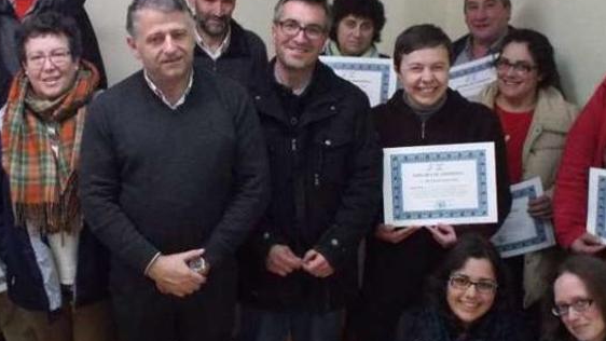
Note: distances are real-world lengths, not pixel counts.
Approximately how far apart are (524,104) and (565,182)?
45 centimetres

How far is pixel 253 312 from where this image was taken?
256cm

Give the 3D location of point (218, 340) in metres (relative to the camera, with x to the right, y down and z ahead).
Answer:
(-0.25, 0.51, 2.45)

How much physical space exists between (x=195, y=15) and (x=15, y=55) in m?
0.82

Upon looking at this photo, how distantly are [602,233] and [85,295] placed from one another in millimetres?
1593

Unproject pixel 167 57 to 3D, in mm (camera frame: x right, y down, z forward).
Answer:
(-359, -299, 2173)

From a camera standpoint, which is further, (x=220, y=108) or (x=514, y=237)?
(x=514, y=237)

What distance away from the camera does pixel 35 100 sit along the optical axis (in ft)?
7.99

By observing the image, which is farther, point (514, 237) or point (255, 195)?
point (514, 237)

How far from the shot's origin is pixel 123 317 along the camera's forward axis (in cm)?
240

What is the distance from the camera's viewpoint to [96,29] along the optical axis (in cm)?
410

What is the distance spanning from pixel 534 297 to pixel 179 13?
1615mm

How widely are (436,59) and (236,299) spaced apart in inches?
37.1

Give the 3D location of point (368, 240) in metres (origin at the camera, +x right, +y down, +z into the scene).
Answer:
(0.22, 0.23, 2.74)

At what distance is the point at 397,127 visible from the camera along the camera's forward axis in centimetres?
259

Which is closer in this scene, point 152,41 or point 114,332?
point 152,41

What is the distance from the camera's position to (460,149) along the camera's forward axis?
2.54 metres

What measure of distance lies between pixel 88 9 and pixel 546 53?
2229 mm

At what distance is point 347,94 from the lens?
2.46 meters

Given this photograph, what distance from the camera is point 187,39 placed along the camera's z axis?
2.22 metres

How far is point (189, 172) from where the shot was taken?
2.22 m
